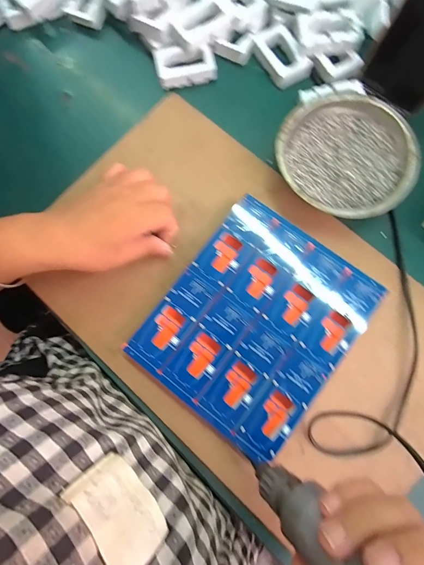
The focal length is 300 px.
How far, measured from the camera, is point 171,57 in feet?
1.111

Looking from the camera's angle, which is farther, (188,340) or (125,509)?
(188,340)

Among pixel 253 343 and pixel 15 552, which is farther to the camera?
pixel 253 343

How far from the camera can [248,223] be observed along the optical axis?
0.955ft

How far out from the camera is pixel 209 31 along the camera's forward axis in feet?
1.090

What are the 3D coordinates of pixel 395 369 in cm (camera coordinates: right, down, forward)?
(17.1, 8.2, 28.2)

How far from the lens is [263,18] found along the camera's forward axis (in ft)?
1.118

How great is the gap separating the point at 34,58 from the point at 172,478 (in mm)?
473

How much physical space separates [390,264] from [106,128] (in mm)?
396

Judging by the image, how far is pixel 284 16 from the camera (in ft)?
1.115

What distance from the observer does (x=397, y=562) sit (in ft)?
0.418

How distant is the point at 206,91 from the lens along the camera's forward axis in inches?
14.35

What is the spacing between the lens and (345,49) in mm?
327

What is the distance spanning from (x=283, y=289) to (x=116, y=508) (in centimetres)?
20.3

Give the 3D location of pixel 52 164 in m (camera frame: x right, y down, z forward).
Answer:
(-0.227, -0.168, 0.432)

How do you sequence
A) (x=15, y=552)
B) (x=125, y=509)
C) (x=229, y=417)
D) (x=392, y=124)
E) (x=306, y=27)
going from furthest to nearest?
(x=306, y=27)
(x=392, y=124)
(x=229, y=417)
(x=125, y=509)
(x=15, y=552)

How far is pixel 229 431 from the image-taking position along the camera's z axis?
26.0 centimetres

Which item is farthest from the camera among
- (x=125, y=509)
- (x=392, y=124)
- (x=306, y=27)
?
(x=306, y=27)

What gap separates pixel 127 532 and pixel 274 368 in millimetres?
156

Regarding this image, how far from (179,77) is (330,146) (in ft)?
0.605

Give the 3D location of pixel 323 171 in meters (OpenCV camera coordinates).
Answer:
(0.111, -0.110, 0.301)

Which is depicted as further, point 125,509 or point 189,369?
point 189,369

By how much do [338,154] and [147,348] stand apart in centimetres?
26.7
